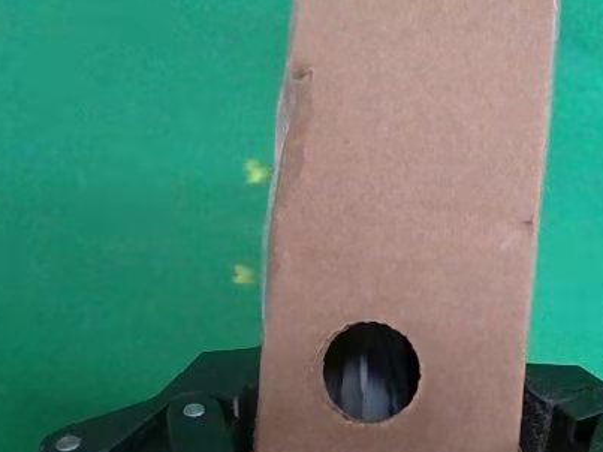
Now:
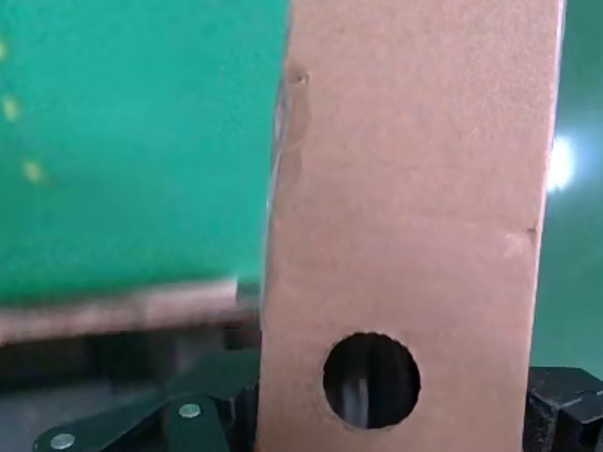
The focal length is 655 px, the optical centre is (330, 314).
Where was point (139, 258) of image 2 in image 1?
out of view
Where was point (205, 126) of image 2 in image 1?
out of view
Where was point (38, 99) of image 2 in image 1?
out of view
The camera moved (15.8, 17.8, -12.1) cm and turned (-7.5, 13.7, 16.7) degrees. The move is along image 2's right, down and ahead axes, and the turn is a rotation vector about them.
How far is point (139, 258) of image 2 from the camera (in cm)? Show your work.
In image 1: out of view, so can't triangulate
Depth ≈ 45.3 cm
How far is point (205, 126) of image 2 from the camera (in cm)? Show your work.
In image 1: out of view, so can't triangulate
Depth ≈ 46.7 cm
